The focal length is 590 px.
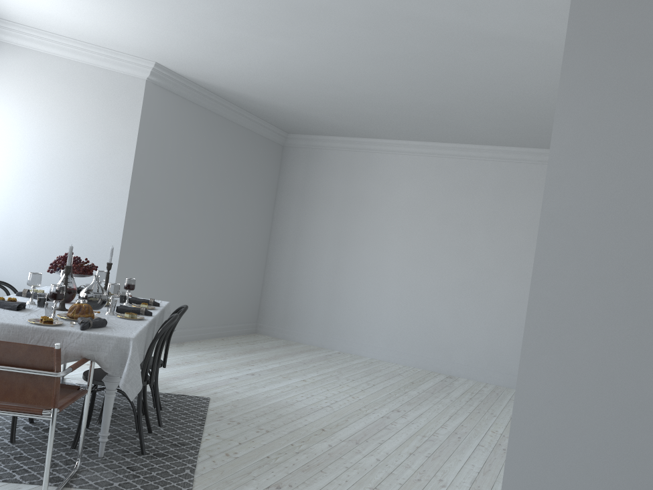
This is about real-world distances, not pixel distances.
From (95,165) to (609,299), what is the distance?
600 cm

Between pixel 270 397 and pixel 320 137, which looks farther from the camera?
pixel 320 137

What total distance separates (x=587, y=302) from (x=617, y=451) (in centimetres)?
48

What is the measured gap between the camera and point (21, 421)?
4.15 meters

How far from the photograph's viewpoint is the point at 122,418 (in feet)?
14.9

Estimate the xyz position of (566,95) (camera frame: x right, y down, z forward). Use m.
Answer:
(0.82, -0.51, 2.02)

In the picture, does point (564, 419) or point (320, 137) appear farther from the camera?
point (320, 137)

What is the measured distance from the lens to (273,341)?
366 inches

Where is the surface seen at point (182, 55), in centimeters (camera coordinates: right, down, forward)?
(-154, -203, 639)

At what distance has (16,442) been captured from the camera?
3.76m

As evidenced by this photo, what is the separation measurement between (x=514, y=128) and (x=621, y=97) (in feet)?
18.5

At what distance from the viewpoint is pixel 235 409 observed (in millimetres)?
5237

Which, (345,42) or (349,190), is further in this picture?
(349,190)

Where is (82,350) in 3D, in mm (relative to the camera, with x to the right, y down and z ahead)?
(-1350, 581, 3292)

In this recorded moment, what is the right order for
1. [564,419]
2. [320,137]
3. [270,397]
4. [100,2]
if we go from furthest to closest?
1. [320,137]
2. [270,397]
3. [100,2]
4. [564,419]

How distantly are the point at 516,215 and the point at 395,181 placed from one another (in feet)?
6.18

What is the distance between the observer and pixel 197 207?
806 centimetres

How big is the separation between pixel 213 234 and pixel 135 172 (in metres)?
1.83

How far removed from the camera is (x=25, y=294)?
4.31 metres

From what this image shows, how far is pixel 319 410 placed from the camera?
5.60 m

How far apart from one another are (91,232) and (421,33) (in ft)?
13.8

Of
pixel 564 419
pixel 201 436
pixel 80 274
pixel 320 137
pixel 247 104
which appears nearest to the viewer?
pixel 564 419

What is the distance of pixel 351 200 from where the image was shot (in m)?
9.42
